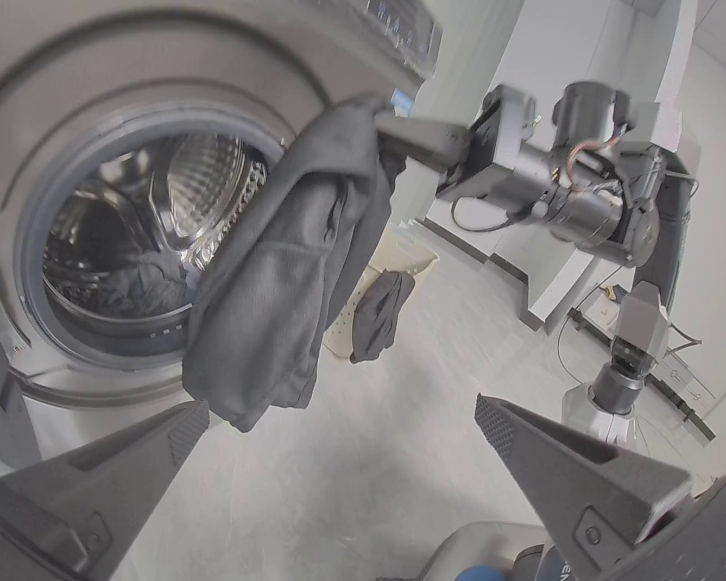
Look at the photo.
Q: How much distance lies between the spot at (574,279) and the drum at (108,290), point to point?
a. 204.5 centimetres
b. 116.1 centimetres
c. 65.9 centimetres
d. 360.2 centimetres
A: a
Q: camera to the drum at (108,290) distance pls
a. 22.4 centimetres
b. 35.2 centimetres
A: b
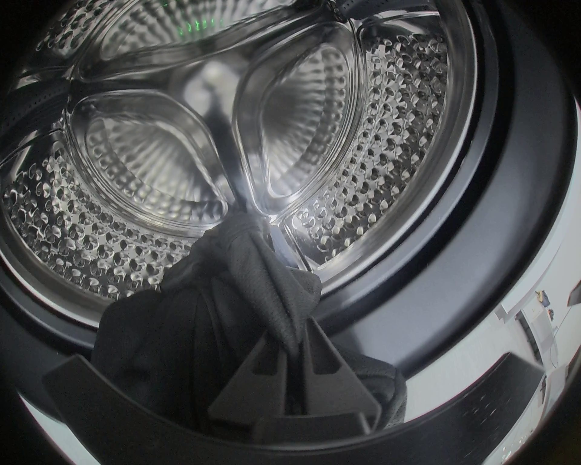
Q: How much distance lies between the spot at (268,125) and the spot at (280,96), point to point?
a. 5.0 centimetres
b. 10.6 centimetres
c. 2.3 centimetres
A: a
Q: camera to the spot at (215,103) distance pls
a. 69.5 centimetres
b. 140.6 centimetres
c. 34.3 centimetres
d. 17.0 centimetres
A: d
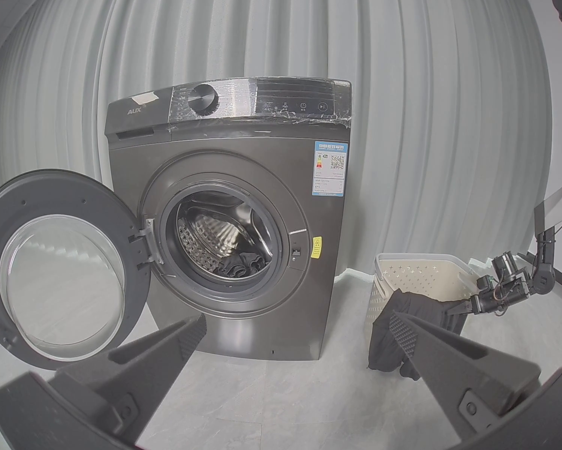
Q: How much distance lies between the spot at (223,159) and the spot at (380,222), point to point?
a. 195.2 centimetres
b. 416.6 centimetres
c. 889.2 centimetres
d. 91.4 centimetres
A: d
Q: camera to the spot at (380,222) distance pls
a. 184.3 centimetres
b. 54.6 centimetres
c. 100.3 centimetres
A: c
